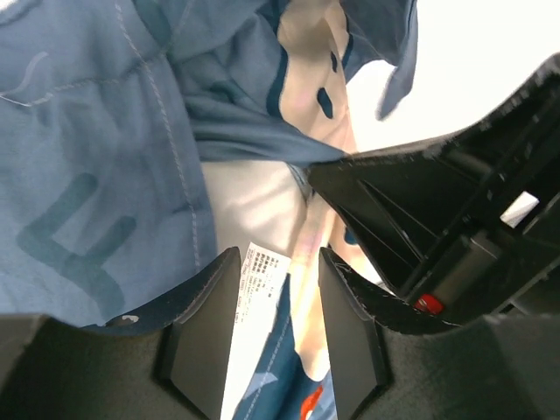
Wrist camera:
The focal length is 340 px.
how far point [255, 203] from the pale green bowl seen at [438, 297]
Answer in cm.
The camera can't see the pale green bowl from here.

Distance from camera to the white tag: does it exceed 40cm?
no

